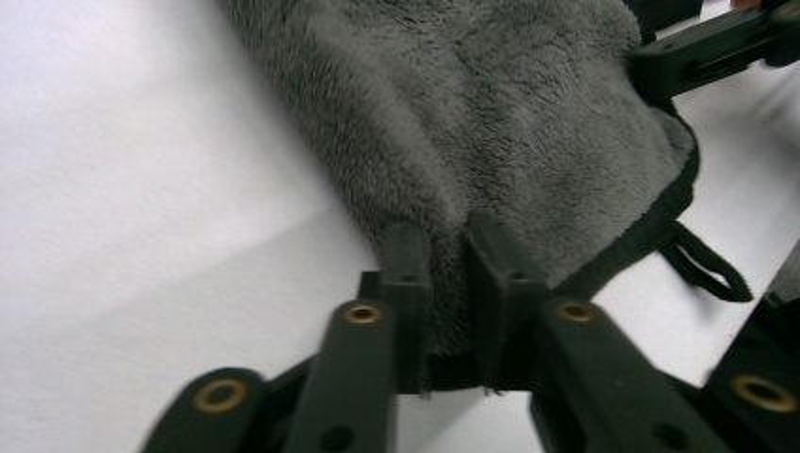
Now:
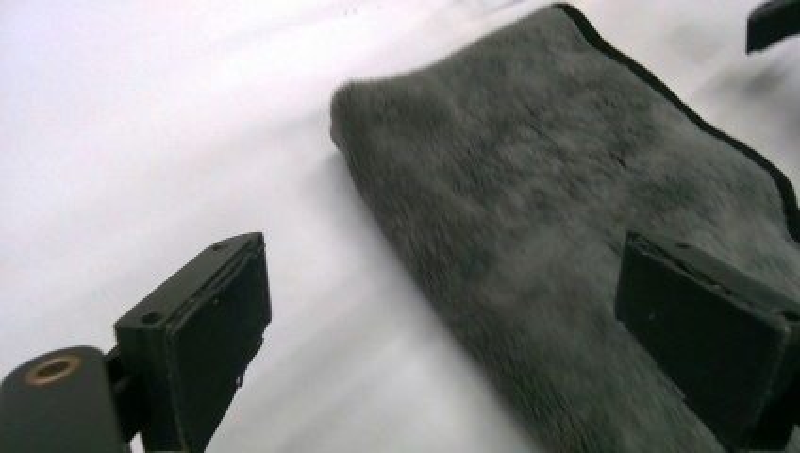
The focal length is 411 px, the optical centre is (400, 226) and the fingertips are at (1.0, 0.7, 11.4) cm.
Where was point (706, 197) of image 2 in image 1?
[567, 16]
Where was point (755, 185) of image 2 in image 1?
[619, 24]
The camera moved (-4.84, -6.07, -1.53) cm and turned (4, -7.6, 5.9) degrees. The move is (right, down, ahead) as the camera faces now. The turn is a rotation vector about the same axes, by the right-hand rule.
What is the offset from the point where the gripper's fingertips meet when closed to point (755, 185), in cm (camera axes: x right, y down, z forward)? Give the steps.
In image 1: (619, 24)
Lens distortion: small
Without the rotation = (619, 24) rotated by (-4, 7.6, -5.9) degrees = (663, 19)
Shift in y = 19 − 185 = -166 px
Pixels from centre = 19 − 226 = -207 px
Depth = (focal length × move down − pixels from centre × move ahead) ÷ shift = (411 × (-6.07) − (-207) × (-1.53)) ÷ (-166) = (-2494.77 − 316.71) ÷ (-166) = -2811.48 ÷ (-166) = 16.9 cm
Right of the camera ≈ 14.8 cm
Down from the camera ≈ -1.7 cm
From the fingertips = (right, down, depth) − fingertips = (14.8, -1.7, 16.9) − (1.0, 0.7, 11.4) = (13.8, -2.4, 5.5) cm
Between the fingers? no
